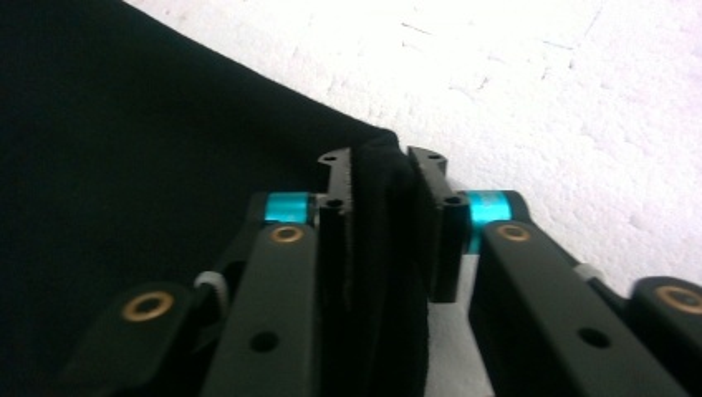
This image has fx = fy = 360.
Need depth of point 128,164 from the camera. Round it. Write numbers in words.
Answer: fifteen centimetres
Need depth of point 419,85 from the camera. Round it. Write numbers in words.
Answer: fourteen centimetres
Need depth of point 272,202 from the camera. Round it. Write numbers in words.
Answer: nine centimetres
Need depth of point 489,70 from the camera. Round it. Write numbers in words.
Answer: thirteen centimetres
Need depth of point 95,110 from the camera. Round it. Write numbers in words.
Answer: eighteen centimetres
Need depth of point 580,90 from the camera. Round it. Write numbers in words.
Answer: twelve centimetres
Camera-to-point 217,134 range? Round it. Write numbers in words.
Answer: fourteen centimetres
